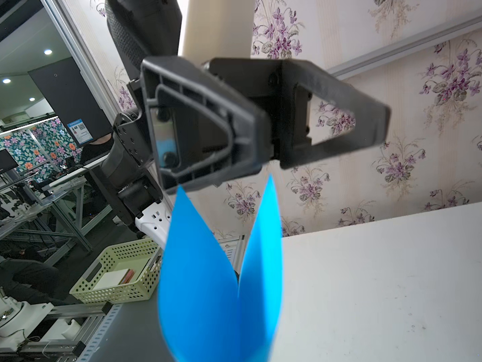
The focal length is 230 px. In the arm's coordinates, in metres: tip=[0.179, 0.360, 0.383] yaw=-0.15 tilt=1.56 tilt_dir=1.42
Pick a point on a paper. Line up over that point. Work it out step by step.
Paper: at (218, 318)
Going straight down, the gripper lands: below the image
Gap right in the image ≈ 0.003 m
Gap up in the image ≈ -0.011 m (measured parallel to the ground, though from here the point appears above the landing spot)
Image right, in the arm's axes = (cos(yaw), sin(yaw)) = (cos(-0.15), sin(-0.15)) = (0.989, -0.149)
Image up, in the arm's axes = (-sin(yaw), cos(yaw)) = (0.149, 0.989)
Move = gap right × image right + gap up × image up = 0.003 × (0.989, -0.149) + (-0.011) × (0.149, 0.989) = (0.001, -0.011) m
Goal = tip + move = (0.179, 0.360) + (0.001, -0.011) = (0.180, 0.349) m
Distance to move = √(0.001² + (-0.011)²) = 0.011 m
Lined up to begin with (within 0.02 m)? 0.011 < 0.02, so yes
